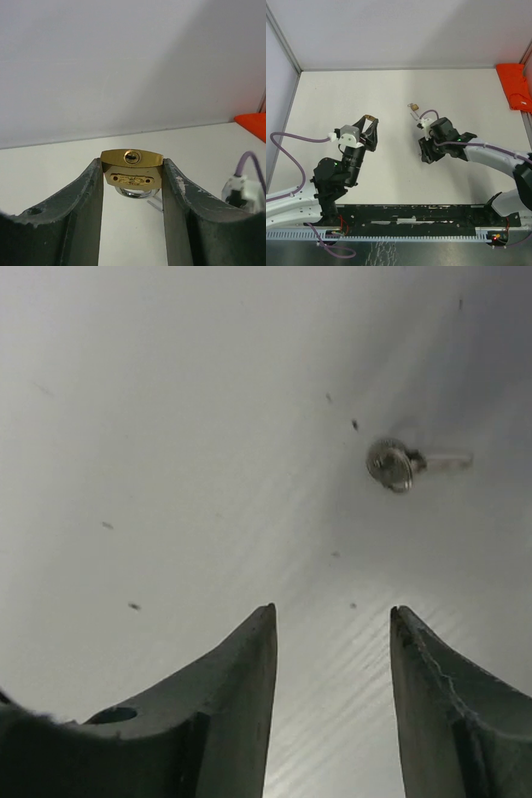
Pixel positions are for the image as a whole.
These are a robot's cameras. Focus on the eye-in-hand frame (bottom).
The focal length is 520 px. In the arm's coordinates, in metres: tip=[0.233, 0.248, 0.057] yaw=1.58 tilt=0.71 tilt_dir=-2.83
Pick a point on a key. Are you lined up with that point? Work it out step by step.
Key: at (396, 463)
Going straight down, the gripper lands at: (364, 576)
Offset right in the image ≈ 0.011 m
Offset up in the image ≈ 0.042 m
Image right, in the arm's axes = (cos(yaw), sin(yaw)) = (cos(1.58), sin(1.58)) = (-0.009, 1.000)
Image up, in the arm's axes = (-sin(yaw), cos(yaw)) = (-1.000, -0.009)
Move = offset right × image right + offset up × image up = 0.011 × (-0.009, 1.000) + 0.042 × (-1.000, -0.009) = (-0.042, 0.011) m
Target = tip + move = (0.233, 0.248) + (-0.042, 0.011) = (0.191, 0.259) m
Length of the move = √((-0.042)² + 0.011²) = 0.043 m
Lined up (within 0.02 m)? 0.043 ≥ 0.02, so no
